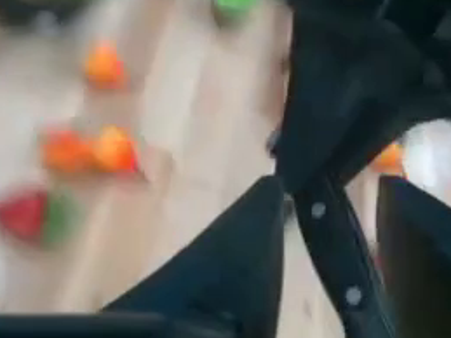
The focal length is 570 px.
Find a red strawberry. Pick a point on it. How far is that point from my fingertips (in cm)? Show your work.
Where the fingertips would meet: pixel (339, 200), depth ≈ 11.0 cm
Red strawberry: pixel (23, 206), depth ≈ 34.5 cm
Forward = object depth - fingertip depth = 34.5 - 11.0 = 23.5 cm
Right of the fingertips ≈ -17.2 cm
Down from the fingertips ≈ 4.6 cm
Total distance = sqrt(forward^2 + right^2 + down^2) = sqrt(23.5^2 + (-17.2)^2 + 4.6^2) = 29.5 cm
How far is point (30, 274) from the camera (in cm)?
34.5
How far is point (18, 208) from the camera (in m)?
0.346
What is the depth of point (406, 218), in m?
0.085
